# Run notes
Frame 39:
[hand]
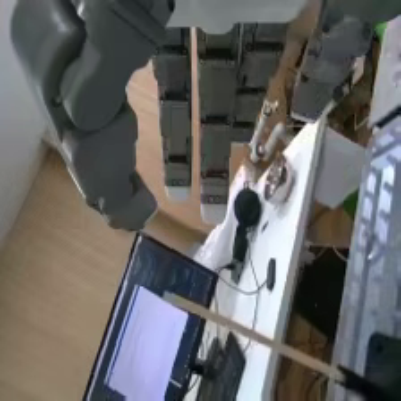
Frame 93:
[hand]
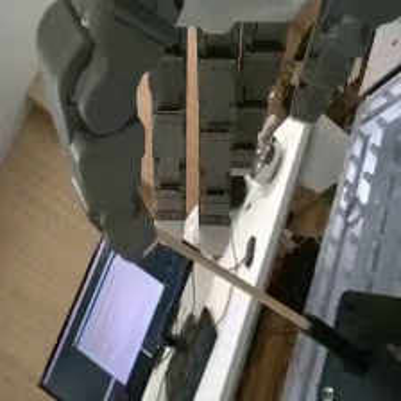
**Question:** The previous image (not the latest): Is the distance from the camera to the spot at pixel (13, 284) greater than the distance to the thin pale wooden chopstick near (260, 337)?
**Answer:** yep

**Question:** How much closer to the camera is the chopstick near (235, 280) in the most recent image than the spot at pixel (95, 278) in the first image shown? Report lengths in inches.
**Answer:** 91 inches

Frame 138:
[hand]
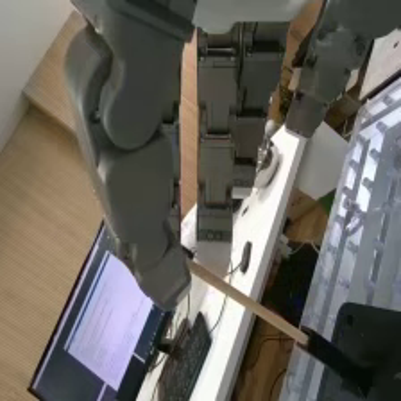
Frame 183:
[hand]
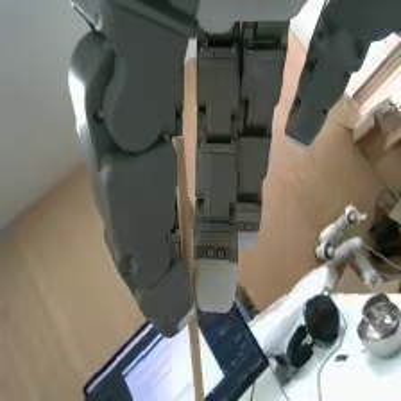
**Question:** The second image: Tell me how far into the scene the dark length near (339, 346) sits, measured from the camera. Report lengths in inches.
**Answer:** 6 inches

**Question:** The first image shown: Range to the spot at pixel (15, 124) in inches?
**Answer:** 88 inches

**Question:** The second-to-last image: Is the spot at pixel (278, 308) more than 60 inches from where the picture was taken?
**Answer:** nope

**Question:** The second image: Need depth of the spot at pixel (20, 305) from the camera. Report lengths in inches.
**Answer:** 87 inches

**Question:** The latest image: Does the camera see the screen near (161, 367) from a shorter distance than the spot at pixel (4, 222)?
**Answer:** yep

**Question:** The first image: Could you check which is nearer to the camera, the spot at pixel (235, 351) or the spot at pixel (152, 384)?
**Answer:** the spot at pixel (235, 351)

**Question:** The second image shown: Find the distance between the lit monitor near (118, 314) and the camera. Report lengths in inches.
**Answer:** 33 inches

